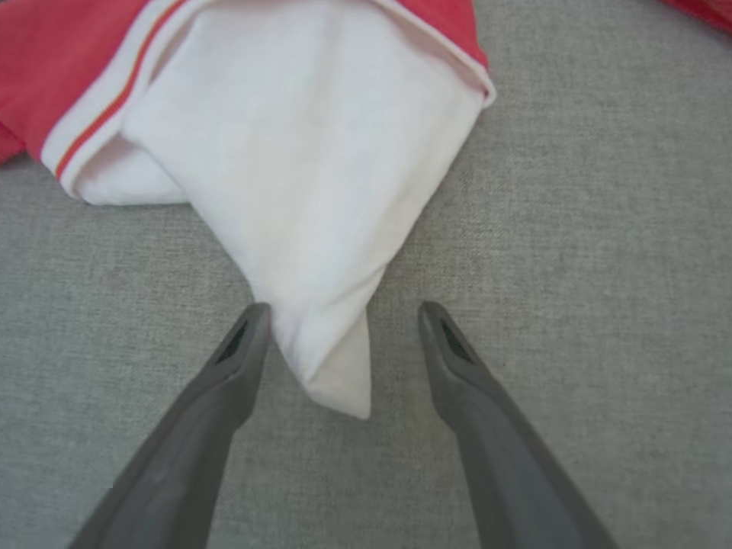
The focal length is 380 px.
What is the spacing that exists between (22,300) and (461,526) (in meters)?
0.142

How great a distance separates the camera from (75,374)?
103 mm

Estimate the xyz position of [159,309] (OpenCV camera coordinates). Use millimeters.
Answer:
(-60, 10, 106)

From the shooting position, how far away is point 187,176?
9.2 centimetres

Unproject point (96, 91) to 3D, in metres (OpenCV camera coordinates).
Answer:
(-0.075, -0.051, 0.099)

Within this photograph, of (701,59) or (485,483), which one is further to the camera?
(701,59)

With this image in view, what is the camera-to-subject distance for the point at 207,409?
7.0cm

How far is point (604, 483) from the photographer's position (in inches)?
3.56

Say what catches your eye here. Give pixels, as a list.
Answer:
- sleeve [312,191]

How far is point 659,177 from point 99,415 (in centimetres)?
17.6

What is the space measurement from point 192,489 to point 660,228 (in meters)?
0.131

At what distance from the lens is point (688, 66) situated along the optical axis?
0.403 feet

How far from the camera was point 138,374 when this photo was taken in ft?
0.333

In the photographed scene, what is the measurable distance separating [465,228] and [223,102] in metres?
0.074

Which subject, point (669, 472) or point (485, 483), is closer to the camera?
point (485, 483)

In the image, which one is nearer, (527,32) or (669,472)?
(669,472)

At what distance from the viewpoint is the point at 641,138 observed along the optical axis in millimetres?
115

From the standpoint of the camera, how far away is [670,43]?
0.126 m
